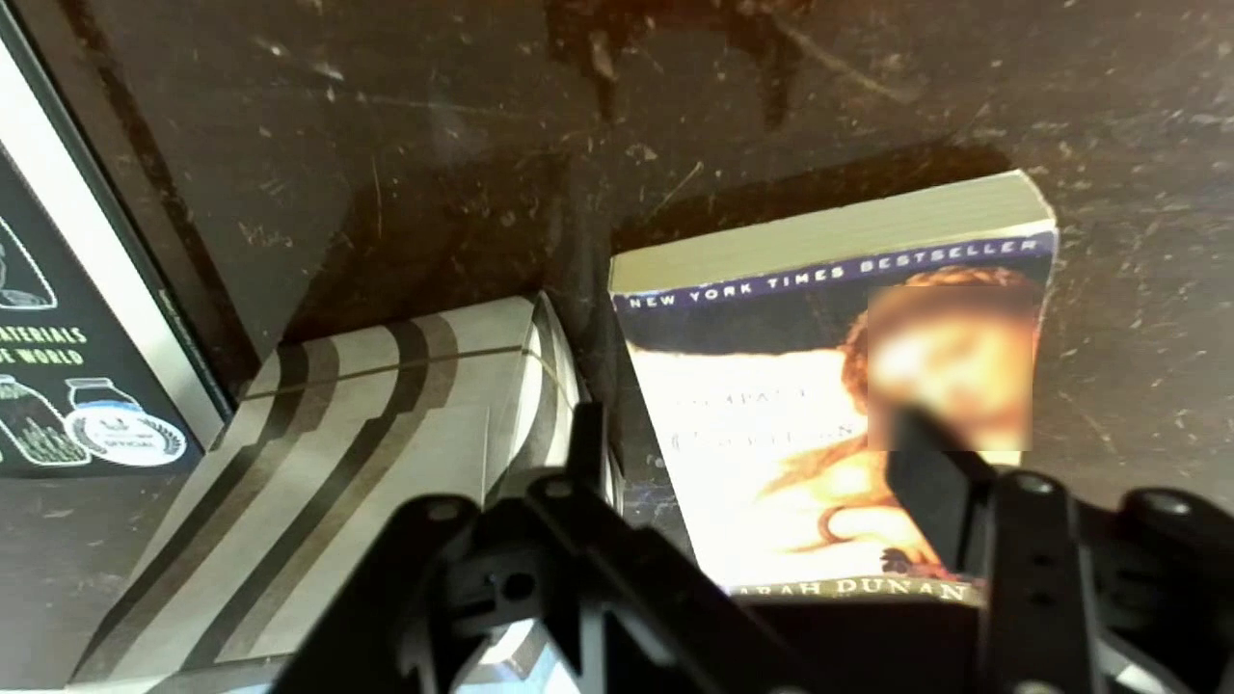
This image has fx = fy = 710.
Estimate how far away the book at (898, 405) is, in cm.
24.5
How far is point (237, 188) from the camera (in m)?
0.230
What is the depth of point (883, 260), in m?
0.211
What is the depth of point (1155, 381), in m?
0.279
